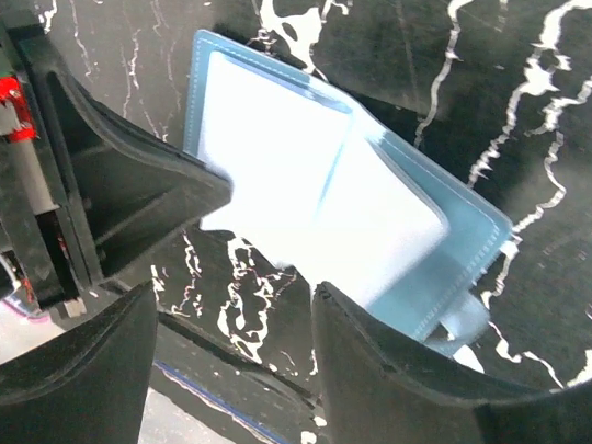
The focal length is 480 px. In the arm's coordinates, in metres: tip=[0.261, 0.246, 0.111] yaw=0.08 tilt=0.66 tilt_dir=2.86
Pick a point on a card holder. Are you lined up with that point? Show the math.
Card holder: at (349, 207)
Where the gripper would land if lowered straight down: (344, 179)
Error right in the picture ≈ 0.005 m
Error up in the picture ≈ -0.011 m
Picture right, in the arm's axes = (cos(yaw), sin(yaw)) = (cos(0.08), sin(0.08)) = (0.997, 0.080)
Picture up, in the arm's axes = (-sin(yaw), cos(yaw)) = (-0.080, 0.997)
Move = error right × picture right + error up × picture up = 0.005 × (0.997, 0.080) + (-0.011) × (-0.080, 0.997) = (0.006, -0.011) m
Goal = tip + move = (0.261, 0.246) + (0.006, -0.011) = (0.267, 0.235) m
Length of the move = √(0.006² + (-0.011)²) = 0.013 m
Lined up (within 0.02 m)? 0.013 < 0.02, so yes
